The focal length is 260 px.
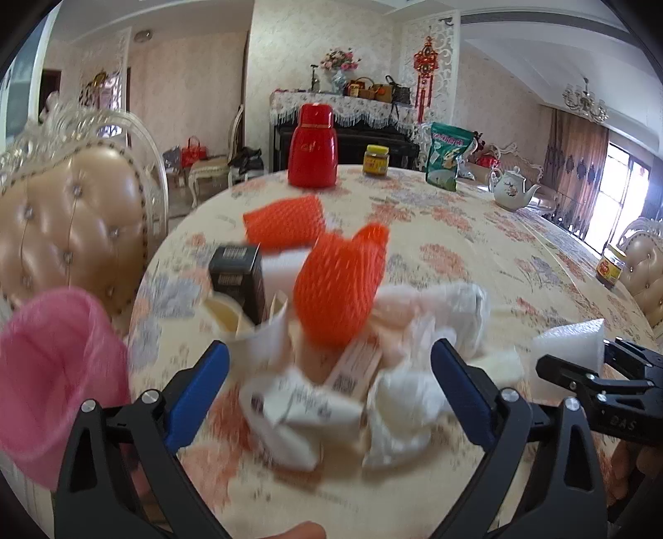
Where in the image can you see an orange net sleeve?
[337,290]

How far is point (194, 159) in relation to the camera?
9.938 ft

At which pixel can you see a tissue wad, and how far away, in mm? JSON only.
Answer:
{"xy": [398, 418], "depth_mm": 140}

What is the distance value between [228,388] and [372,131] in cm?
274.7

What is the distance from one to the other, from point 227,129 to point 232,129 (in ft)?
3.854

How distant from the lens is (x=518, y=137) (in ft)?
11.217

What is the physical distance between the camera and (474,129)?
314.9 cm

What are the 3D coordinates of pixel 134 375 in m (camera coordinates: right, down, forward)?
(-0.186, 0.097, 0.176)

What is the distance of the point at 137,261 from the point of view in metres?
0.449

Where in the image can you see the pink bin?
(54, 373)

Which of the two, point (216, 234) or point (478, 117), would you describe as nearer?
point (216, 234)

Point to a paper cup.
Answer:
(248,327)

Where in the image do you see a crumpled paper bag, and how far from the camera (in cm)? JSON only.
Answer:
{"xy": [290, 410], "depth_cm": 13.5}

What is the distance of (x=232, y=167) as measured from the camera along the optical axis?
7.269ft

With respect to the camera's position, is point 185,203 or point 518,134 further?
point 518,134

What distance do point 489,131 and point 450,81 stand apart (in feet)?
7.171

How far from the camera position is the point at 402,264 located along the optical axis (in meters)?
0.380

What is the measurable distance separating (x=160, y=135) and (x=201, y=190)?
4.478 ft

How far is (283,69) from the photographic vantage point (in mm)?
1990

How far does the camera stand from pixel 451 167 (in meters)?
0.780

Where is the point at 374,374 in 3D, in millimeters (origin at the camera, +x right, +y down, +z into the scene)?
(37, 84, 200)

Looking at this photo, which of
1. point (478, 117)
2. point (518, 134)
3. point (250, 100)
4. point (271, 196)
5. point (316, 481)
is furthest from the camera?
point (518, 134)
